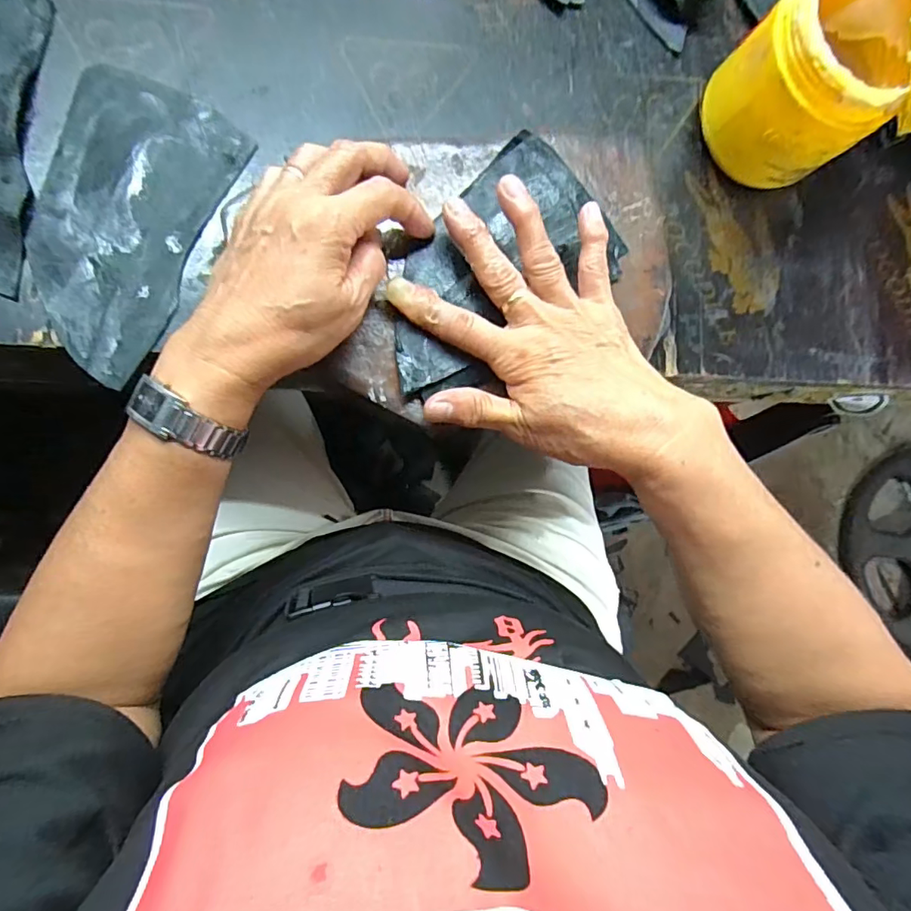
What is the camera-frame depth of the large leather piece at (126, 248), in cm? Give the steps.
Opposite edges: (200, 102), (72, 360)
Actual size across the line of sight ~ 16.4 cm
Size in the image = sqrt((200 - 72)**2 + (360 - 102)**2) = 288 px
Focal length ~ 530 px
Distance from the camera = focal length * actual size / size in the image = 530 * 16.4 / 288 = 30.2 cm
